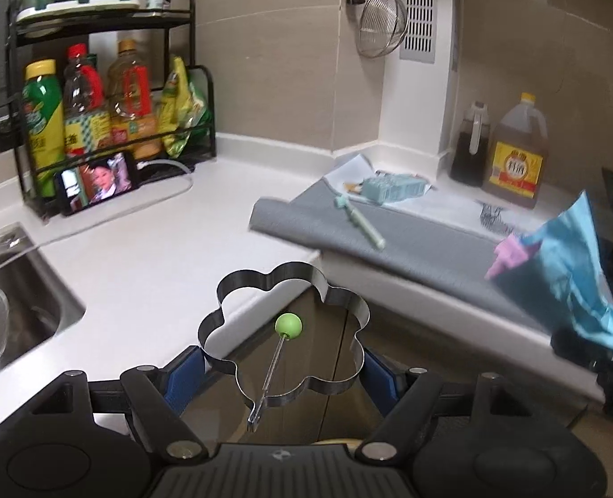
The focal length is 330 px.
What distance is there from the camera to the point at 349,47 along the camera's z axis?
525mm

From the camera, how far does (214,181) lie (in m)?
0.601

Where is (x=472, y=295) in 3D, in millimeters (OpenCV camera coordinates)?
(170, 44, 308)

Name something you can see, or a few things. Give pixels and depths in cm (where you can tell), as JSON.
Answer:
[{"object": "black-patterned wrapper", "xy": [492, 217], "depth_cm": 50.7}, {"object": "flower-shaped metal egg ring", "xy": [244, 296]}, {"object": "green-knobbed handle", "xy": [288, 325], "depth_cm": 16.6}, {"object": "sink", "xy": [29, 299], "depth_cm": 29.7}, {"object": "dark bottle", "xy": [469, 149], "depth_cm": 67.4}, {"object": "phone", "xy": [97, 184], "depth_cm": 49.0}]

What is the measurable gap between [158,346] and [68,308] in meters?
0.137

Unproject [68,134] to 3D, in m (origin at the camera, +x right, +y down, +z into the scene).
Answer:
(-0.409, -0.209, 0.446)

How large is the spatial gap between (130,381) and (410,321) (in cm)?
35.1

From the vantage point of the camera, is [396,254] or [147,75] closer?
[396,254]

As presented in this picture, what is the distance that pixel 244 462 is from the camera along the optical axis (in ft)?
0.172

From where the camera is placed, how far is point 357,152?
0.651 meters

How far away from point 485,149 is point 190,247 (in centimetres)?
67.0

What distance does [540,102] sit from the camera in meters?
0.611

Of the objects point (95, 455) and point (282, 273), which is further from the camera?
point (282, 273)

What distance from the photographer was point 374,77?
2.113ft

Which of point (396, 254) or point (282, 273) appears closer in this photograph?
point (282, 273)

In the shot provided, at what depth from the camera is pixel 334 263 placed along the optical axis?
386 millimetres

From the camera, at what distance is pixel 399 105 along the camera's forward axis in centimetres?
69.7

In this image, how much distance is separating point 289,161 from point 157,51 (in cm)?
46.9
